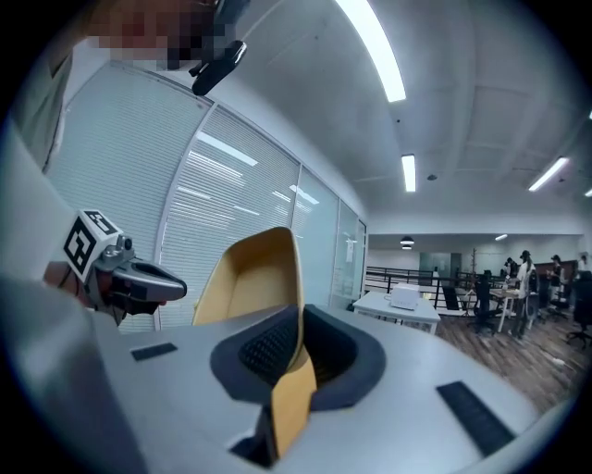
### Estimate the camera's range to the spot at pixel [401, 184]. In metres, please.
It's roughly 3.189m from the lens.

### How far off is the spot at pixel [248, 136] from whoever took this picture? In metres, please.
I'd say 1.069m.

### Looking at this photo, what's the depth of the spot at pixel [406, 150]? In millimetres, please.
The spot at pixel [406, 150] sits about 2283mm away.

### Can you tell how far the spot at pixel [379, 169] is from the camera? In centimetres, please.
The spot at pixel [379, 169] sits about 295.0cm away.

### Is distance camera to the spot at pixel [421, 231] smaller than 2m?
No

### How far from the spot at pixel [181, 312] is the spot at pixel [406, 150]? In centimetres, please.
417.5cm

